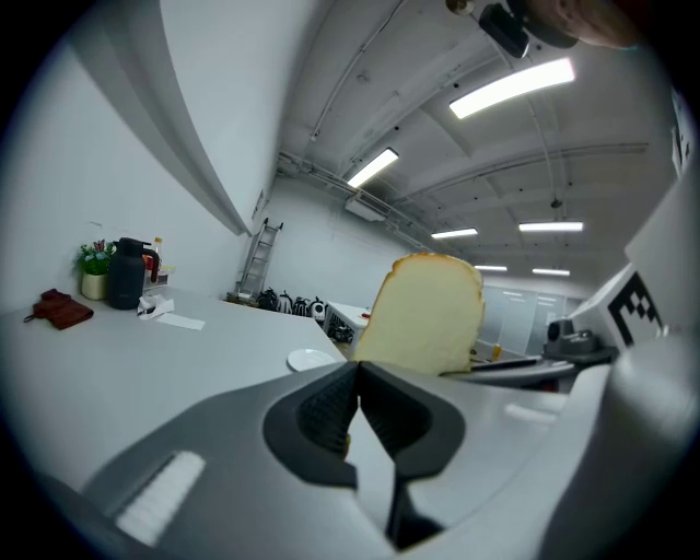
Can the camera see the bread right now? Reply YES or NO.
Answer:
YES
Which one's further back, the point at (269,284) or the plate seen at (311,358)?
Answer:
The point at (269,284)
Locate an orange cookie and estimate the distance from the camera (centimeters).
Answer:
Orange cookie not found
